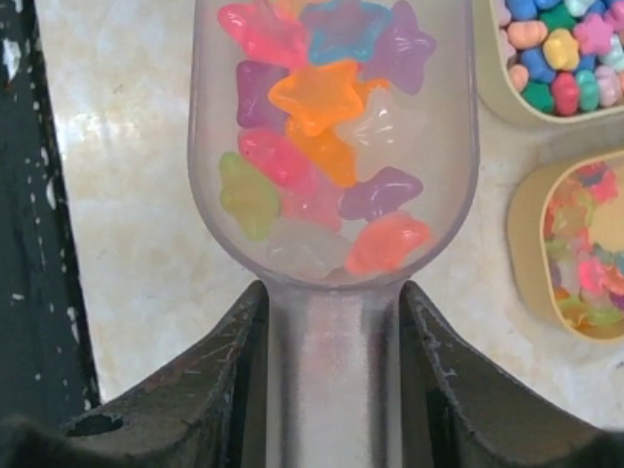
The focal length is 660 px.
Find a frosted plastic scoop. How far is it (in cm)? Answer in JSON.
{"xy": [331, 78], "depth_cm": 12.0}
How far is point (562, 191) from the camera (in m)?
0.37
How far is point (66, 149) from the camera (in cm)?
31.8
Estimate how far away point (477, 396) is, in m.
0.08
